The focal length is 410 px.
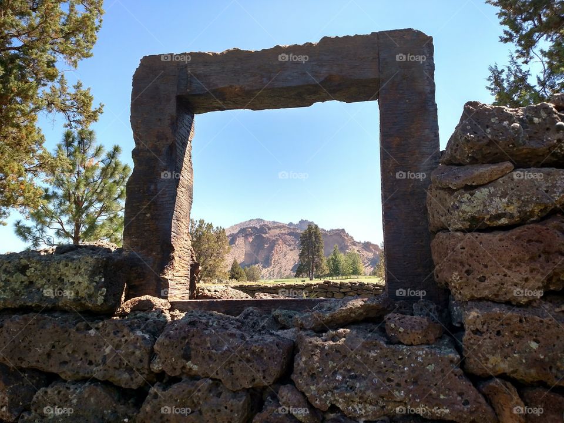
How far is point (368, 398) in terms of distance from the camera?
126 inches

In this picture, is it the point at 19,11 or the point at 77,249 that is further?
the point at 19,11

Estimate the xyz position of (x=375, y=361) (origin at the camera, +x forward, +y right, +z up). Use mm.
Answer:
(3314, 765, -1220)

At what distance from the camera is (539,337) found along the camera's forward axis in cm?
307

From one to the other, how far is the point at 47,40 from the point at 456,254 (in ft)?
40.9

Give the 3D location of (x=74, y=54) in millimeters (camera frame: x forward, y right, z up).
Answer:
(12234, -6256, 4734)

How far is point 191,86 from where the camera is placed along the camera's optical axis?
482cm

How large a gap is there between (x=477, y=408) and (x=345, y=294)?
32.5 ft

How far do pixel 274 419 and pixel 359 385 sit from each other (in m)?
0.74

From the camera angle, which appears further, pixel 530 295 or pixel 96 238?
pixel 96 238

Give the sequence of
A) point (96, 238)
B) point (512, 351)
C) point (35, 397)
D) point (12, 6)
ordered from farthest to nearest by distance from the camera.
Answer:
point (96, 238)
point (12, 6)
point (35, 397)
point (512, 351)

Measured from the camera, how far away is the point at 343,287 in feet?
42.1

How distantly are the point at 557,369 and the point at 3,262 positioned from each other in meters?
5.00

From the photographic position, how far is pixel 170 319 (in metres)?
4.07

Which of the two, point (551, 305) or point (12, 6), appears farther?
point (12, 6)

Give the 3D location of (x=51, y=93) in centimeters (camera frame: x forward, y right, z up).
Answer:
(1246, -706, 363)

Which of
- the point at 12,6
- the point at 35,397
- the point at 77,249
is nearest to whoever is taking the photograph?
the point at 35,397

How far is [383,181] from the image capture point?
4.38 metres

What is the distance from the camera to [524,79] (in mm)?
12188

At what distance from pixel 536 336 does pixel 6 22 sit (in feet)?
41.4

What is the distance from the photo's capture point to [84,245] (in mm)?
4699

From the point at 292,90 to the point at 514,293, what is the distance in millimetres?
3067

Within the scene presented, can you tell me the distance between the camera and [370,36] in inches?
183
